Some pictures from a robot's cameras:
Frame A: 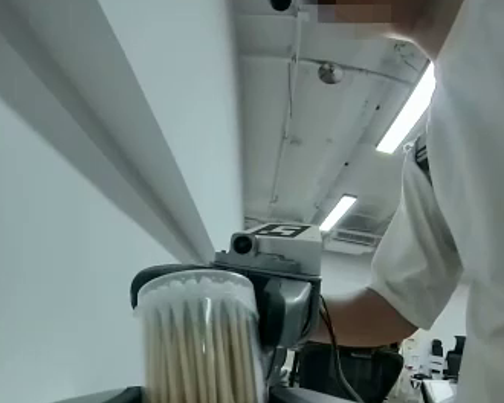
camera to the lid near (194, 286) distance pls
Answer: 9.1 centimetres.
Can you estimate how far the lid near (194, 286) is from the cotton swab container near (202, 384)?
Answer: 4.2 centimetres.
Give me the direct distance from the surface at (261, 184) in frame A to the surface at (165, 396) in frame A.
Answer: 381.8 centimetres.
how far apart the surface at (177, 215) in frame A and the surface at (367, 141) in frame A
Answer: 281.3 centimetres.
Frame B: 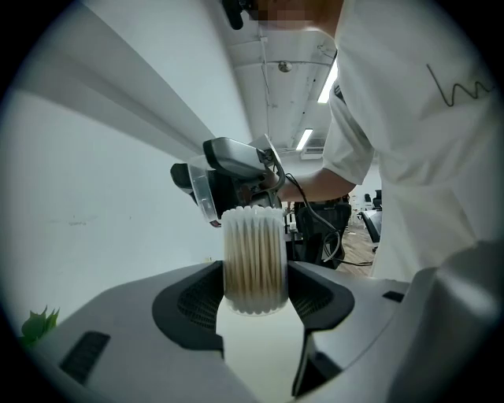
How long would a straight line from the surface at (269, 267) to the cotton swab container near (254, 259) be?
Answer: 1.5 centimetres.
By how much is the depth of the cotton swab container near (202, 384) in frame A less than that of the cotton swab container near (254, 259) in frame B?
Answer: 2.2 centimetres.
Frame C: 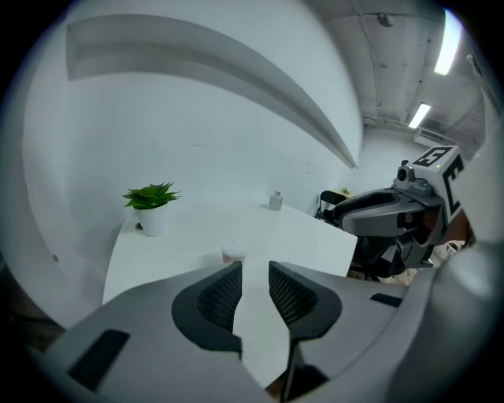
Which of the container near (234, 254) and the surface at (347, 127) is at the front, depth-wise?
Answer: The container near (234, 254).
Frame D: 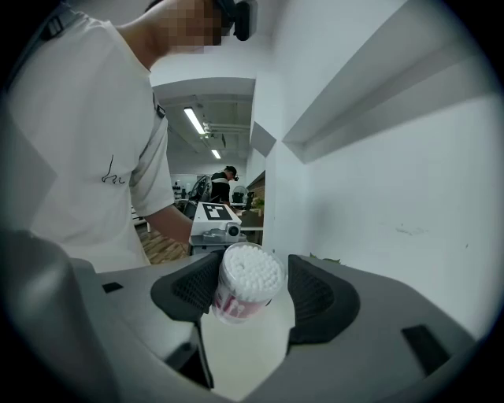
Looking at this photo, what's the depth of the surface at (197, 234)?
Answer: 18.4 centimetres.
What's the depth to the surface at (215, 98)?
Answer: 203.5 centimetres.
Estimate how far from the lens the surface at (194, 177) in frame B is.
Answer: 9.1 centimetres.
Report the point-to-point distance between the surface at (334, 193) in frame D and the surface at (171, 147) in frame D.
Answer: 576.0 centimetres.
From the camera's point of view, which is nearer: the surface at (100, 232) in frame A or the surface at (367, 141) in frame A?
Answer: The surface at (100, 232) in frame A.
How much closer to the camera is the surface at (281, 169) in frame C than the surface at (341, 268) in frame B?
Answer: 59.8 centimetres.
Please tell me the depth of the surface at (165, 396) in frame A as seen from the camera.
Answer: 6.7 centimetres.
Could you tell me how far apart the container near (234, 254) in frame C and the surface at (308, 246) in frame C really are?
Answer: 28.1 centimetres.
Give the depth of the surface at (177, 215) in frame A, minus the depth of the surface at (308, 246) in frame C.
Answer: 70.3 centimetres.
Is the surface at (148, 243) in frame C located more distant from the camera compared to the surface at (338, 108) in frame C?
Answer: No.
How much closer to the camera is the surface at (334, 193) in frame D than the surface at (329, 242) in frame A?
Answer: 447.1 centimetres.
